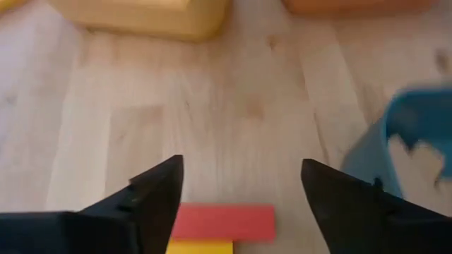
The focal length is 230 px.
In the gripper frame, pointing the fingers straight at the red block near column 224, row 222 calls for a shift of 12 millimeters to the left and 66 millimeters down.
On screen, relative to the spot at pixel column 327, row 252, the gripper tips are higher.
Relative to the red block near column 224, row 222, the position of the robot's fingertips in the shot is higher.
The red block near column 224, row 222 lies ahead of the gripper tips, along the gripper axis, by 37 millimeters.
